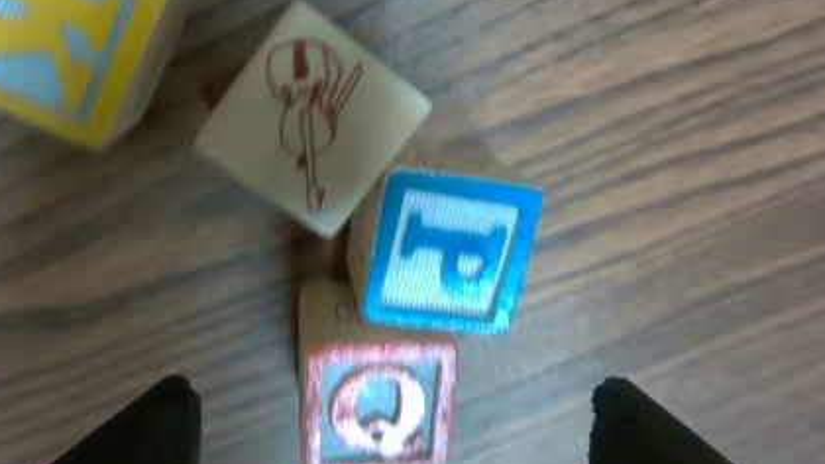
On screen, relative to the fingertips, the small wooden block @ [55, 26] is higher.
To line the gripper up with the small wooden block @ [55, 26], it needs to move 5.0 centimeters to the left.
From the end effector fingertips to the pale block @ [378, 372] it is 2.7 centimeters.
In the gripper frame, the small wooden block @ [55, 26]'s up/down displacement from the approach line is 5.1 centimeters up.
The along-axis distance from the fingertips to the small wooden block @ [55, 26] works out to 2.7 centimeters.
